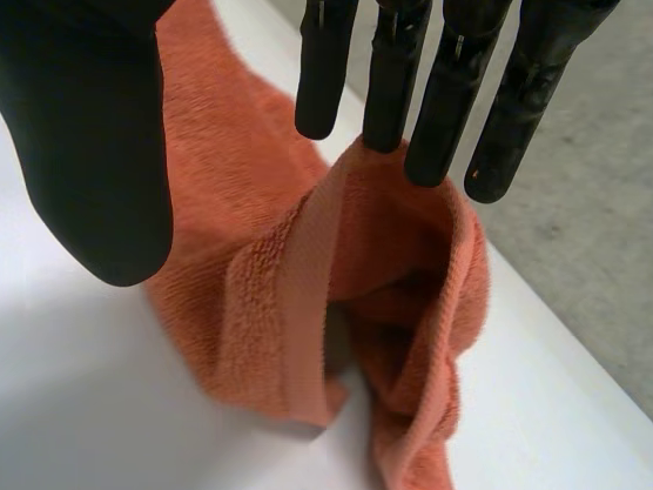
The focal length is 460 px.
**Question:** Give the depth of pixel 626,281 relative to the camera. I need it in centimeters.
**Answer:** 58.9 cm.

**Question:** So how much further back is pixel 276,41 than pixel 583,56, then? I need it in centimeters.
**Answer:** 9.6 cm.

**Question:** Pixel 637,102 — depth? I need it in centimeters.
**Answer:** 56.8 cm.

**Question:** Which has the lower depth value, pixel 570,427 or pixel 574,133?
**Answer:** Pixel 570,427.

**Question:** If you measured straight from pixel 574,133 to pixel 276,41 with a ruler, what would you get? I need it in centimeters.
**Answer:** 44.1 cm.

